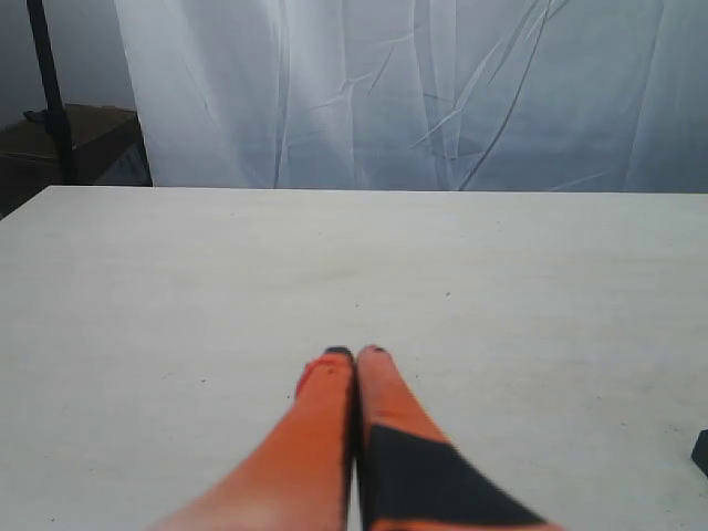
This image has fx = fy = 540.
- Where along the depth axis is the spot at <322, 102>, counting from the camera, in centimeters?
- 79.5 cm.
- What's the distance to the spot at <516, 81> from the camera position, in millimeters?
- 771 mm.
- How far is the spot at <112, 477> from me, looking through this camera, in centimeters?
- 33.0 cm.
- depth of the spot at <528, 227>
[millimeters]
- 623 mm.
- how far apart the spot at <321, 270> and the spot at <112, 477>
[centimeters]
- 26.2 cm.
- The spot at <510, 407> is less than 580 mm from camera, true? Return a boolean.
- True
